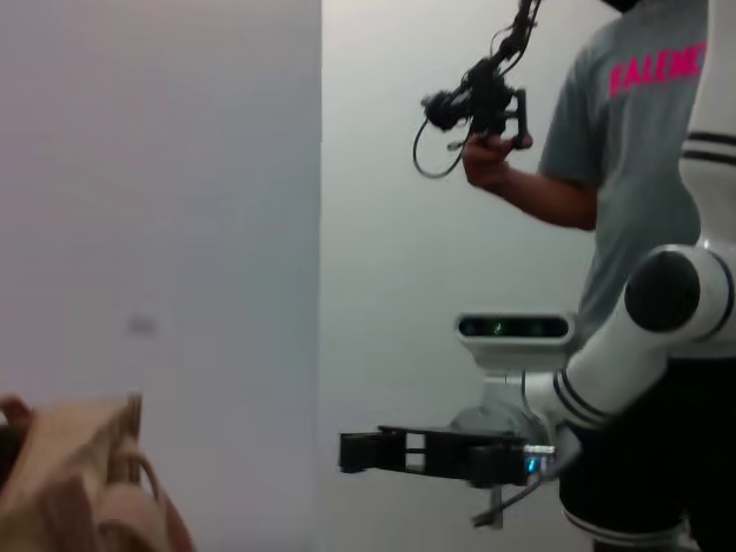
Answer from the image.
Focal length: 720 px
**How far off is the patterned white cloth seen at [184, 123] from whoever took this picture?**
This photo doesn't show any patterned white cloth.

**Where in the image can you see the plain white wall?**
[159, 170]

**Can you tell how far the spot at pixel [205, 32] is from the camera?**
about 930 millimeters

